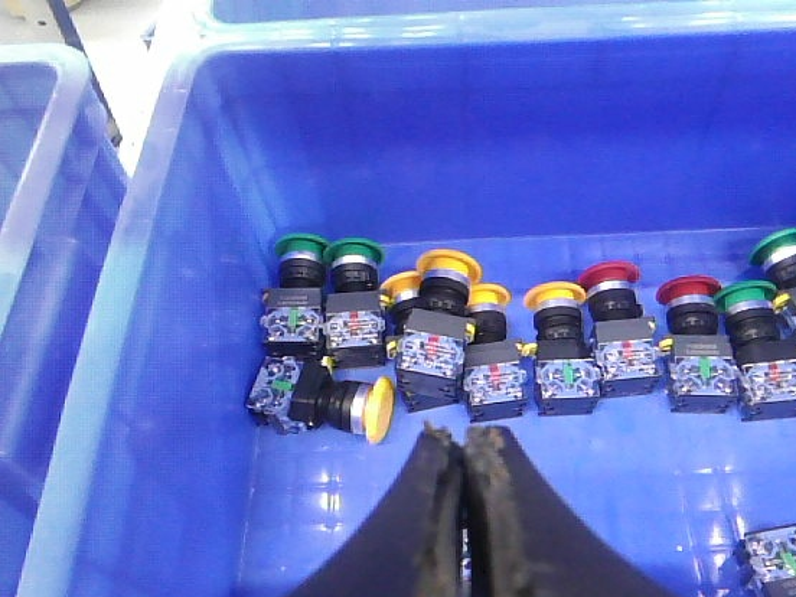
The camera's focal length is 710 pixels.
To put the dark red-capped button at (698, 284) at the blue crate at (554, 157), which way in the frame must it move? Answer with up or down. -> up
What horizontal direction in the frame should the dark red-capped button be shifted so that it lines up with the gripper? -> left
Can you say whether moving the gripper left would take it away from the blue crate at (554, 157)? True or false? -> true
